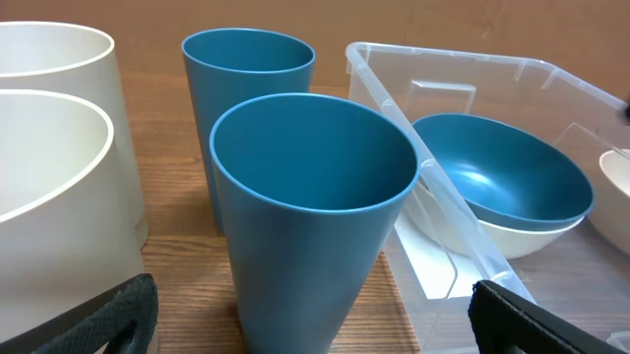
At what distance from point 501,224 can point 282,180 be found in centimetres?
18.9

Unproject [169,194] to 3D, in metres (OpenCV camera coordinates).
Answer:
(-0.153, 0.017, 0.332)

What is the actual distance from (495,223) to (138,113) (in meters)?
0.46

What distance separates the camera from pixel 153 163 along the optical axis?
367mm

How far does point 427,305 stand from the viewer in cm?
26.1

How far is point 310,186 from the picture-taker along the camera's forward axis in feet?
0.68

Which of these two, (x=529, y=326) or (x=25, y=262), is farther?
(x=25, y=262)

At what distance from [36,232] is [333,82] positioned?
1.833 ft

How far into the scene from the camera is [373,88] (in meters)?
0.28

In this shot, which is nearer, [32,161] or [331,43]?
[32,161]

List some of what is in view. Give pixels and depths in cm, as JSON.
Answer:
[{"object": "blue cup", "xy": [315, 198], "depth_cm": 21.2}]

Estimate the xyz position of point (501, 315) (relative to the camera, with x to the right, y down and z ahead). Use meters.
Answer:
(0.047, 0.035, 0.080)

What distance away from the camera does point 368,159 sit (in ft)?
0.60

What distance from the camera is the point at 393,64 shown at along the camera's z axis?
386 millimetres

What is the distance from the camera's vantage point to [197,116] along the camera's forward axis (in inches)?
8.81

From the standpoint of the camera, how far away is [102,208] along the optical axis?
116 millimetres

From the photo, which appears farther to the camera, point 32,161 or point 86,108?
point 32,161

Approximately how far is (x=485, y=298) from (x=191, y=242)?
258 mm
